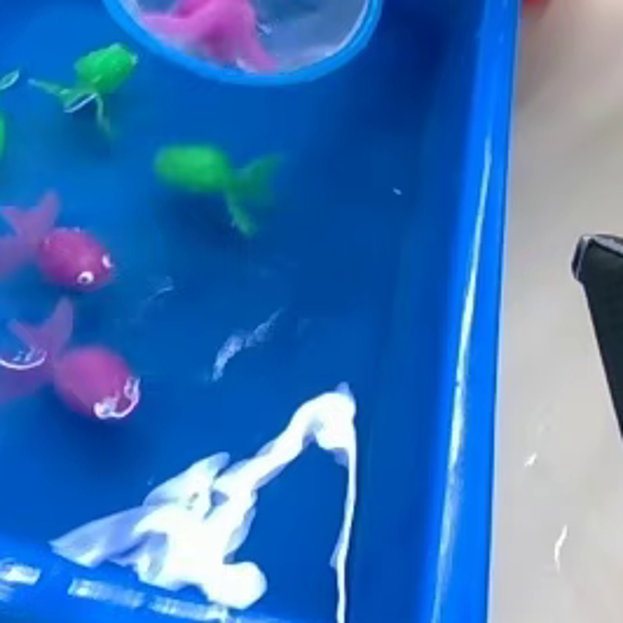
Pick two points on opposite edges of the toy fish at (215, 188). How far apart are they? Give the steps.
True span ≈ 3.3 cm
Edges: (164, 181), (270, 196)
Apparent span = sqrt((270 - 164)^2 + (196 - 181)^2) = 107 px
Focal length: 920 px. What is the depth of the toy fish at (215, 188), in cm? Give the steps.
Distance = focal length * true span / apparent span = 920 * 3.3 / 107 = 28.4 cm
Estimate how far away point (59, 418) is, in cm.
22.3
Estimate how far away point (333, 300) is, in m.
0.258
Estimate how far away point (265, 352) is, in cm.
24.3
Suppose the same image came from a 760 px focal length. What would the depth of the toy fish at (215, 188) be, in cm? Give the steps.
Distance = focal length * true span / apparent span = 760 * 3.3 / 107 = 23.4 cm
